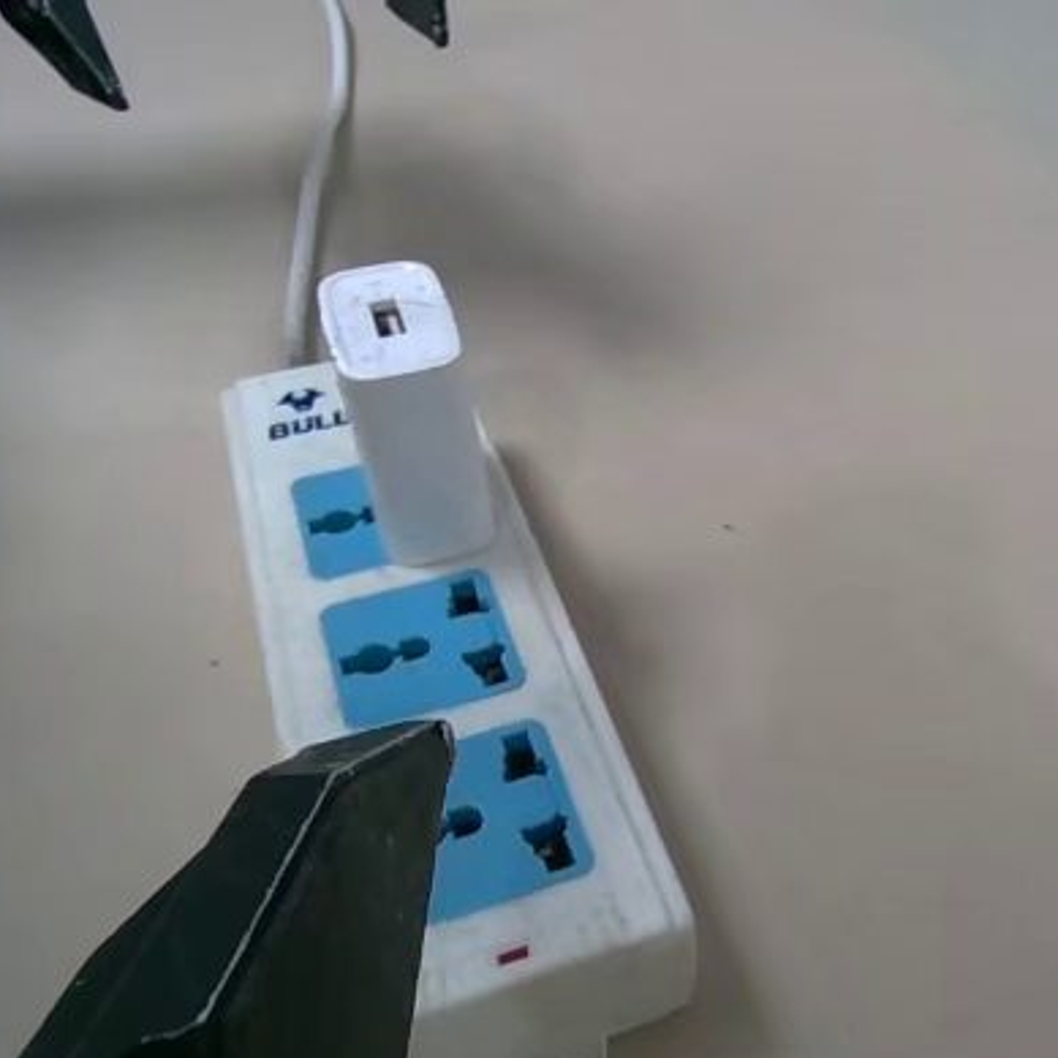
Question: The power strip is the target. Which way does the white charger have to move in the image to reach it, right or left?
Answer: Right.

Question: Does the white charger measure narrower than 9mm? Yes or no?
Answer: No.

Question: Does the power strip need to move down or up in the image so that it reaches the white charger?
Answer: Up.

